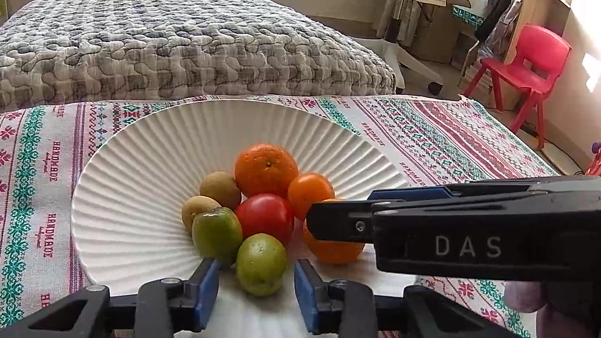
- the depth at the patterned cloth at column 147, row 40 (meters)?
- 0.339 m
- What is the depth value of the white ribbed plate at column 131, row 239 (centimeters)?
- 18.2 cm
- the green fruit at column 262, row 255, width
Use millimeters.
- 25 mm
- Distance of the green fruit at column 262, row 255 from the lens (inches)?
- 6.7 in
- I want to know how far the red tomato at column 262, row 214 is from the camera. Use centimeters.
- 19.1 cm
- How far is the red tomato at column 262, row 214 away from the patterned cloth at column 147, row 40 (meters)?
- 0.259 m
